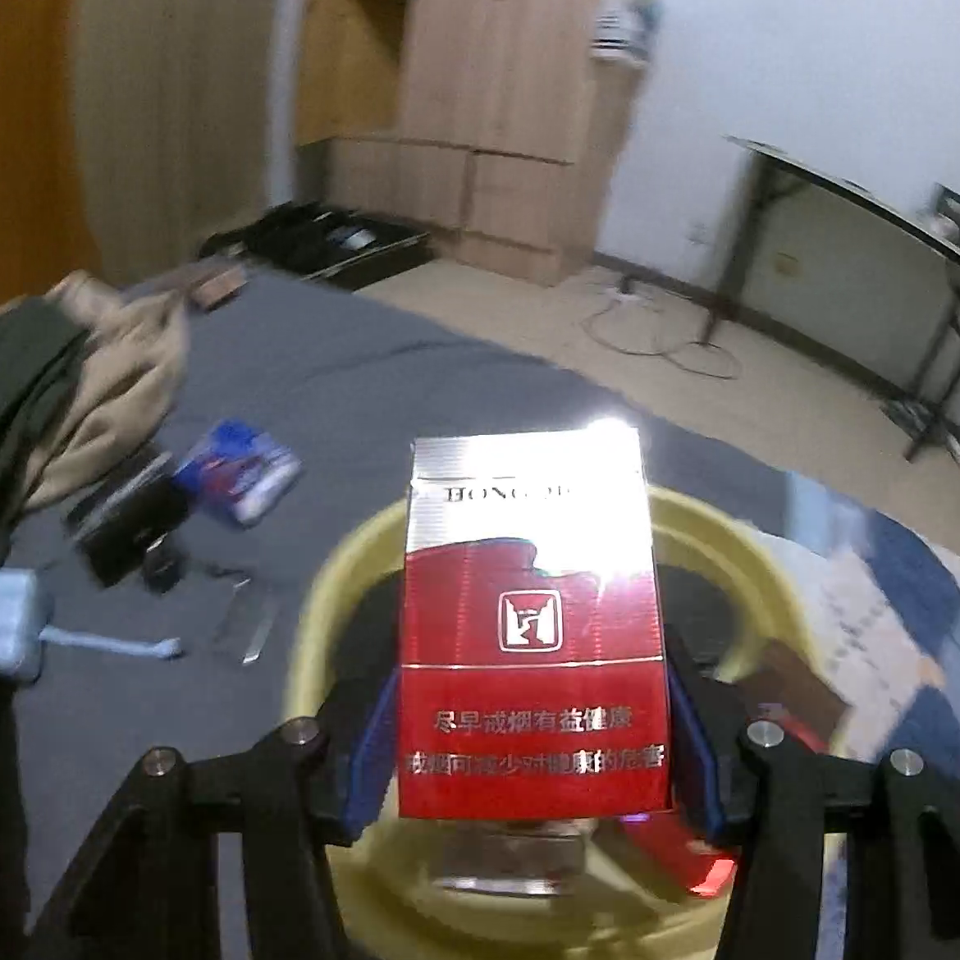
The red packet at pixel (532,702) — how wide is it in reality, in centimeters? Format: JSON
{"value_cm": 5.3}
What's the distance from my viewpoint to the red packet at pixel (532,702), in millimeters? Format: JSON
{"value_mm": 94}
